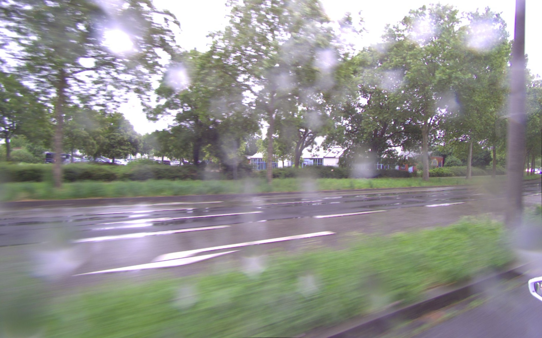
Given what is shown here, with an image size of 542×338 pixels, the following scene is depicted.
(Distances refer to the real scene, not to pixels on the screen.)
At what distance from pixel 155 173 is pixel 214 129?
608 cm

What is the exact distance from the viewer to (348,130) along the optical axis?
45070 mm

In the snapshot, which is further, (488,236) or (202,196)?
(202,196)

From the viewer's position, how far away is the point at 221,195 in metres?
14.7

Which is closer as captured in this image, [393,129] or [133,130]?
[393,129]

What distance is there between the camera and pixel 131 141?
49529mm

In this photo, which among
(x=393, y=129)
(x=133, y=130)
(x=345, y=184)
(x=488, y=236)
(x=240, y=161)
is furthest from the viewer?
(x=133, y=130)

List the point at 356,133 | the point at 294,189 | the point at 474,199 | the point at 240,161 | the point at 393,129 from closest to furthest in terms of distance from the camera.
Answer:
the point at 474,199, the point at 294,189, the point at 240,161, the point at 393,129, the point at 356,133

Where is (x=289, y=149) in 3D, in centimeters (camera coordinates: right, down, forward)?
(245, -315, 4252)

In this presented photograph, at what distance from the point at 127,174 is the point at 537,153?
96444 millimetres

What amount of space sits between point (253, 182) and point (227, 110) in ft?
20.3

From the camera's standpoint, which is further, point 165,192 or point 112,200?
point 165,192

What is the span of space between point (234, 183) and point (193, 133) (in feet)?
25.7

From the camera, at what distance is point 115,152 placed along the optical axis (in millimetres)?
47020

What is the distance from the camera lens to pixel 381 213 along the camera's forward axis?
9.18 meters

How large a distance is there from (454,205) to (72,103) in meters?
20.0

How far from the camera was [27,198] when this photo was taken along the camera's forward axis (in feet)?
36.2

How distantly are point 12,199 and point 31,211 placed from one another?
0.72 m

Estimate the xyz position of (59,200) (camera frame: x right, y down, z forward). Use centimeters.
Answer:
(-872, 116, 1137)

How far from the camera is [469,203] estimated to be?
39.5 feet

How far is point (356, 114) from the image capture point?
43.4 meters

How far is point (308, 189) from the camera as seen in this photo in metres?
18.0

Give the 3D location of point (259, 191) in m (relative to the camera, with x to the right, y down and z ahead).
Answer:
(-0.76, 1.13, 16.11)
